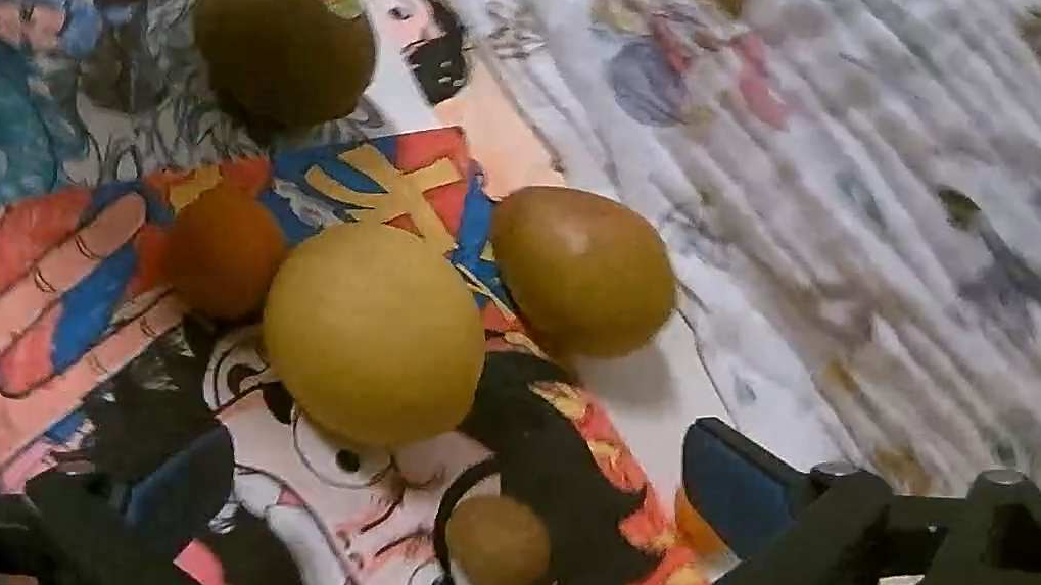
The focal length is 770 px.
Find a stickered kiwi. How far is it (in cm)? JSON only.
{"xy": [283, 42], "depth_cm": 23.0}
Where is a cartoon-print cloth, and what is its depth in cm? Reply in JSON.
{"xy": [43, 277], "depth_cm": 18.1}
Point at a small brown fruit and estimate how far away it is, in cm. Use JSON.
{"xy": [498, 547], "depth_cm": 19.5}
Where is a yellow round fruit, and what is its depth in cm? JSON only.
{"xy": [375, 333], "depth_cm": 18.1}
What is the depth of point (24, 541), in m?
0.070
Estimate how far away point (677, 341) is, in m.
0.325
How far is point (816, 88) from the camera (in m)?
0.273
